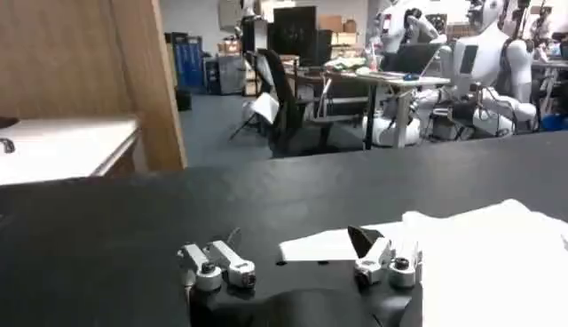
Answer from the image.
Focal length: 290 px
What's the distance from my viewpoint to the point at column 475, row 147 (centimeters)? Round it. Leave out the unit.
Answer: 61
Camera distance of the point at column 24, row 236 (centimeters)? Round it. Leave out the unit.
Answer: 37
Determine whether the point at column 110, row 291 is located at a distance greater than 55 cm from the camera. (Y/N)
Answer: N.
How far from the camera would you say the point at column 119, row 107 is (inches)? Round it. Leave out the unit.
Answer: 49
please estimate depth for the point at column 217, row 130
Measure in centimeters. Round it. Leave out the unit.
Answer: 389
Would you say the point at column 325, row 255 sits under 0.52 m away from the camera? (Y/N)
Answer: Y.
